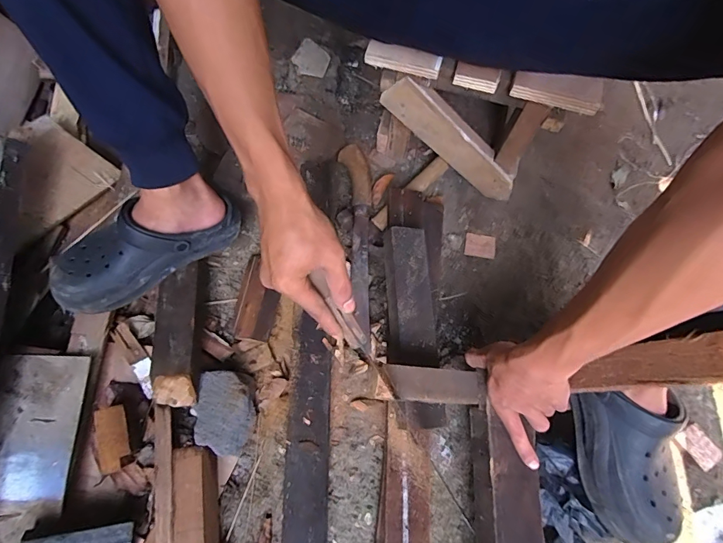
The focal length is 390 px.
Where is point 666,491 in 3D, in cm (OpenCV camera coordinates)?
(35.2, 25.3, 45.5)

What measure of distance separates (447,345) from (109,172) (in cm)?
64.8

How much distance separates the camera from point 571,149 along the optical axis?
811 millimetres

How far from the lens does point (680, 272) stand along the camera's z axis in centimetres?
24.0

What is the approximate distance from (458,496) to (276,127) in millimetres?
558

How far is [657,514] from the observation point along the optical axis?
1.446ft

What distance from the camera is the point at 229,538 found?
563 mm

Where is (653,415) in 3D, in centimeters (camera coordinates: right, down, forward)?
(33.2, 16.4, 45.0)

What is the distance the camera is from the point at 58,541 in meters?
0.475

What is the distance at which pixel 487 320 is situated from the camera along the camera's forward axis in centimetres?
69.4

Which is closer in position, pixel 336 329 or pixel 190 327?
pixel 336 329

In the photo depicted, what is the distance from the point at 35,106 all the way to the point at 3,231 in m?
0.362

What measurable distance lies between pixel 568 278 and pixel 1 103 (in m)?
1.060

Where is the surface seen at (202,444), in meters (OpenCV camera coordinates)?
(-0.215, 0.234, 0.535)

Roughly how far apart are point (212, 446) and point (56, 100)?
2.355ft

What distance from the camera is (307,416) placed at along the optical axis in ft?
1.866

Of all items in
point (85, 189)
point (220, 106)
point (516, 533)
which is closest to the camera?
point (220, 106)

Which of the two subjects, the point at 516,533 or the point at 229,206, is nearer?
the point at 516,533

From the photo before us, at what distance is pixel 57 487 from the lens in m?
0.512

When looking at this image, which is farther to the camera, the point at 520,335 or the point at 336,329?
the point at 520,335

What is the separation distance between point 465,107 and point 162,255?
65.5 cm

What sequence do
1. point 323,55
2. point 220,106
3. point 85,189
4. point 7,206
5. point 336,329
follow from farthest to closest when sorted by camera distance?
point 323,55, point 85,189, point 7,206, point 336,329, point 220,106

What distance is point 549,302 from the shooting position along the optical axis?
70.7 cm
